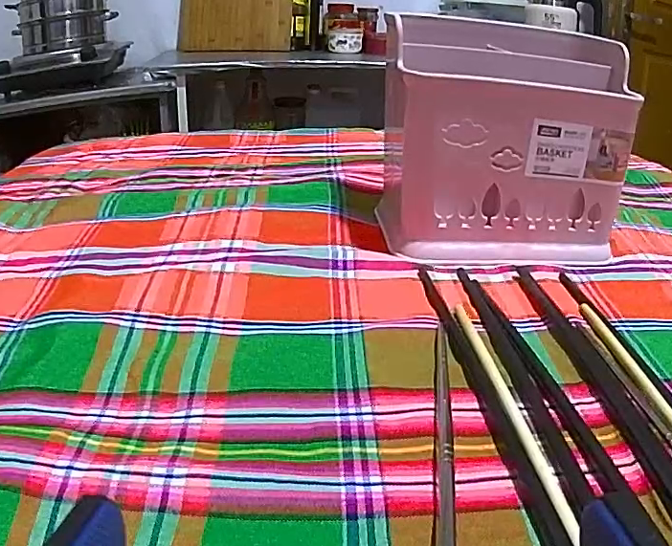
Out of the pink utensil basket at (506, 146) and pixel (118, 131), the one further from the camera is pixel (118, 131).
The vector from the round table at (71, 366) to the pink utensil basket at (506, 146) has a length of 24.9 cm.
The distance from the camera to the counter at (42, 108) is 117.2 cm.
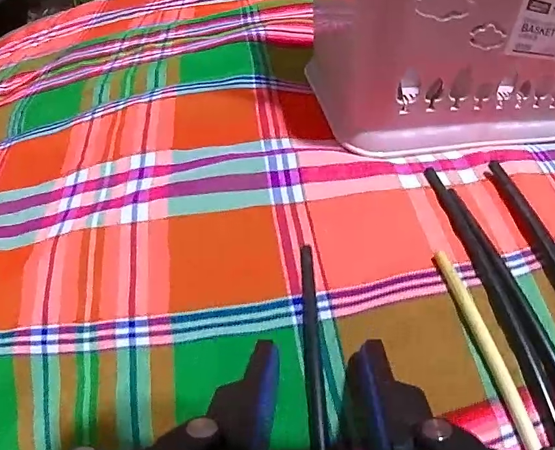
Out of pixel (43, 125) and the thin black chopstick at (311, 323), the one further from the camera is pixel (43, 125).
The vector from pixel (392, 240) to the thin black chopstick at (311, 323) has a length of 4.7 cm.
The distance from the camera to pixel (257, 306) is 13.6 cm.
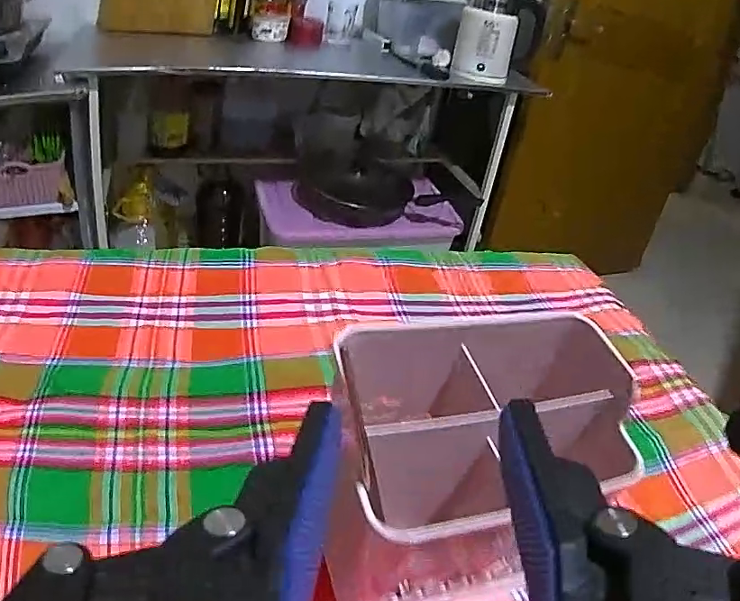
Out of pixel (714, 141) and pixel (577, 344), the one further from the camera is pixel (714, 141).
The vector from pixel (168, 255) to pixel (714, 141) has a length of 365.3 cm.
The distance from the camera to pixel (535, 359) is 30.4 cm.
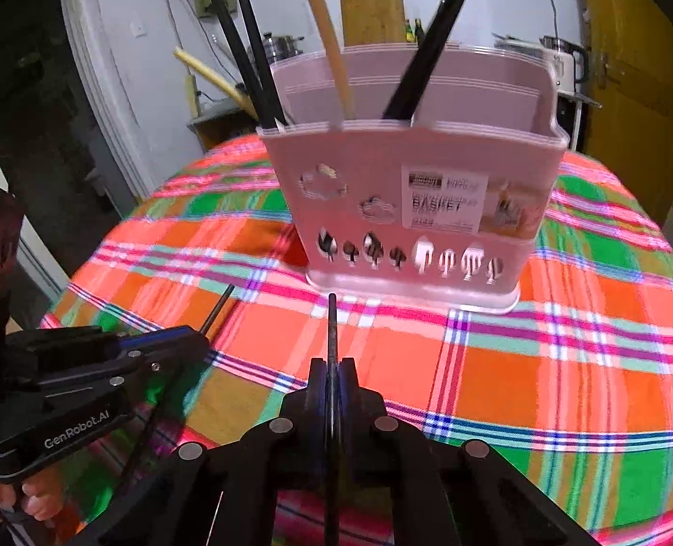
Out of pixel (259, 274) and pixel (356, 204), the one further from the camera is pixel (259, 274).
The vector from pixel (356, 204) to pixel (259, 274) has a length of 10.3 cm.
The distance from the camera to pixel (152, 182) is 109.9 cm.
